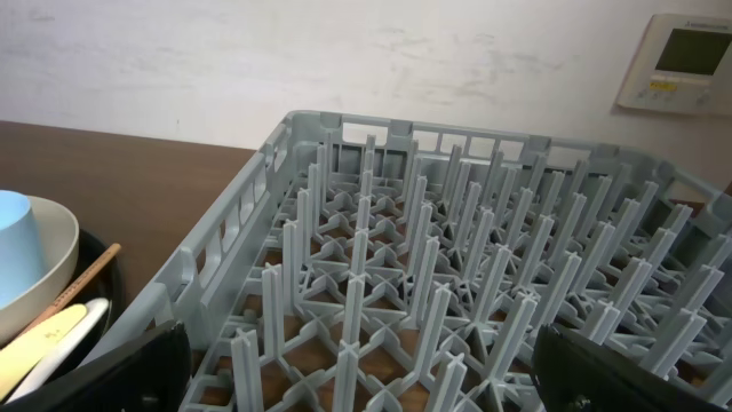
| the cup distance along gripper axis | 15.1 cm |
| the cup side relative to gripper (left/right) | Left |
